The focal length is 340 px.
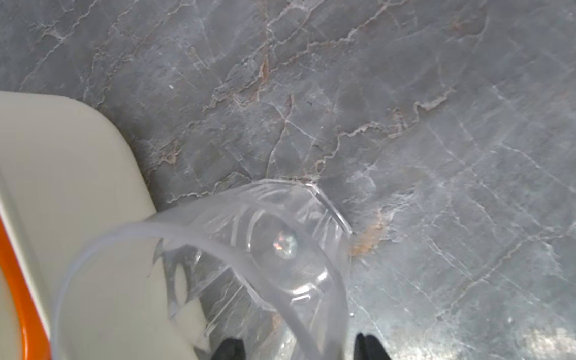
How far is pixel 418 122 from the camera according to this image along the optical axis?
140 millimetres

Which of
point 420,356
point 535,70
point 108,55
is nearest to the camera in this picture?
point 535,70

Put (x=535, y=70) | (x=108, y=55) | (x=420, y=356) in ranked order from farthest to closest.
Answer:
(x=108, y=55)
(x=420, y=356)
(x=535, y=70)

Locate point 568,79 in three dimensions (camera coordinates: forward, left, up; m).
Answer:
(0.120, -0.103, 0.035)

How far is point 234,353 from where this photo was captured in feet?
0.290

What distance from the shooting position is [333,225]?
0.161 m

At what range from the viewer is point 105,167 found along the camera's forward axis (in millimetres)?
160

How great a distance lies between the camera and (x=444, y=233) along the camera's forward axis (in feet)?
0.478

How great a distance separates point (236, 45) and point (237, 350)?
4.80 inches

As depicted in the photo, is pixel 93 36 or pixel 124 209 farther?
pixel 93 36

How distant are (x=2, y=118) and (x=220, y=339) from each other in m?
0.135

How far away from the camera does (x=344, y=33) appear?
0.141 meters

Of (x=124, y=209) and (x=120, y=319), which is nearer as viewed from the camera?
(x=120, y=319)

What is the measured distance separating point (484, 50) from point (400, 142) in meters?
0.045

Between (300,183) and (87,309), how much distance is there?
9.6cm

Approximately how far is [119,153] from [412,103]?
140mm

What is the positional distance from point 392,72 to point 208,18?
90mm

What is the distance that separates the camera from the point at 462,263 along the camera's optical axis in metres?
0.146

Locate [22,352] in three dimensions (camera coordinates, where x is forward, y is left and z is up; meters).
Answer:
(0.150, 0.110, -0.067)

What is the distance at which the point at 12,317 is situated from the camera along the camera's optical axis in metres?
0.144

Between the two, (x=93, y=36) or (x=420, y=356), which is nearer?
(x=420, y=356)

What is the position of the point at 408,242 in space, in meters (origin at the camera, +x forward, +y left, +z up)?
(0.152, -0.054, -0.026)

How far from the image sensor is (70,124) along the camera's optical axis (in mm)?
155
